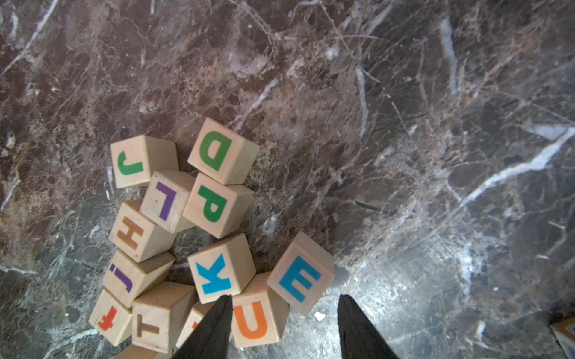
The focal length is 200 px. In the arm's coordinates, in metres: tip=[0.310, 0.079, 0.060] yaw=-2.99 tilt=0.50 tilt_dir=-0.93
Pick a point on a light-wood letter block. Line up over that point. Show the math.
Light-wood letter block: pixel (142, 155)
Going straight down, the gripper lands at: (295, 278)
Offset right in the picture ≈ -0.104 m
Offset up in the picture ≈ 0.067 m
Picture right, in the arm's axes = (cos(yaw), sin(yaw)) = (cos(-2.99), sin(-2.99)) = (-0.989, -0.151)
Picture up, in the arm's axes = (-sin(yaw), cos(yaw)) = (0.151, -0.989)
Move = offset right × picture right + offset up × picture up = -0.104 × (-0.989, -0.151) + 0.067 × (0.151, -0.989) = (0.113, -0.051) m
New position = tip + move = (0.310, 0.079) + (0.113, -0.051) = (0.423, 0.028) m
Length of the move = √(0.113² + (-0.051)²) = 0.124 m
Lined up before the move (within 0.02 m)? 0.124 ≥ 0.02, so no
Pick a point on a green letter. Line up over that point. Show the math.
Green letter: pixel (214, 162)
Going straight down, the gripper lands at: (295, 278)
Offset right in the picture ≈ -0.050 m
Offset up in the picture ≈ 0.062 m
Picture right, in the arm's axes = (cos(yaw), sin(yaw)) = (cos(-2.99), sin(-2.99)) = (-0.989, -0.151)
Picture up, in the arm's axes = (-sin(yaw), cos(yaw)) = (0.151, -0.989)
Move = offset right × picture right + offset up × picture up = -0.050 × (-0.989, -0.151) + 0.062 × (0.151, -0.989) = (0.059, -0.054) m
New position = tip + move = (0.310, 0.079) + (0.059, -0.054) = (0.369, 0.025) m
Length of the move = √(0.059² + (-0.054)²) = 0.080 m
Lined up before the move (within 0.02 m)? 0.080 ≥ 0.02, so no
